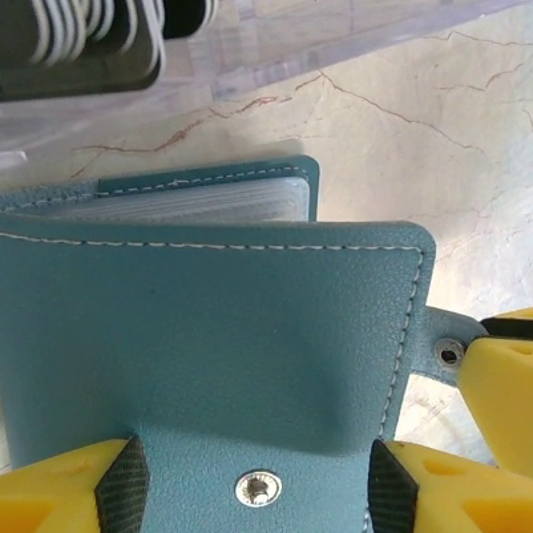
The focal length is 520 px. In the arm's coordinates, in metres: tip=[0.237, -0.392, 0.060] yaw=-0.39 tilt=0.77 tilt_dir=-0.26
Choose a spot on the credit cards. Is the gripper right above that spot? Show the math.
Credit cards: at (35, 9)
Where the gripper would land: (244, 458)
Gap right in the image: about -0.035 m
Gap up in the image: about 0.070 m
Image right, in the arm's axes = (cos(yaw), sin(yaw)) = (cos(-0.39), sin(-0.39)) = (0.925, -0.380)
Image up, in the arm's axes = (-sin(yaw), cos(yaw)) = (0.380, 0.925)
Move = gap right * image right + gap up * image up = -0.035 * (0.925, -0.380) + 0.070 * (0.380, 0.925) = (-0.006, 0.078) m
Goal = tip + move = (0.237, -0.392) + (-0.006, 0.078) = (0.231, -0.314) m
Distance to move = sqrt((-0.006)^2 + 0.078^2) = 0.078 m
Lined up (within 0.02 m)? 0.078 >= 0.02, so no
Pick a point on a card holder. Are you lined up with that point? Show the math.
Card holder: at (194, 335)
Where the gripper would land: (244, 458)
Gap right in the image: about -0.005 m
Gap up in the image: about 0.025 m
Image right, in the arm's axes = (cos(yaw), sin(yaw)) = (cos(-0.39), sin(-0.39)) = (0.925, -0.380)
Image up, in the arm's axes = (-sin(yaw), cos(yaw)) = (0.380, 0.925)
Move = gap right * image right + gap up * image up = -0.005 * (0.925, -0.380) + 0.025 * (0.380, 0.925) = (0.005, 0.025) m
Goal = tip + move = (0.237, -0.392) + (0.005, 0.025) = (0.242, -0.367) m
Distance to move = sqrt(0.005^2 + 0.025^2) = 0.025 m
Lined up (within 0.02 m)? 0.025 >= 0.02, so no
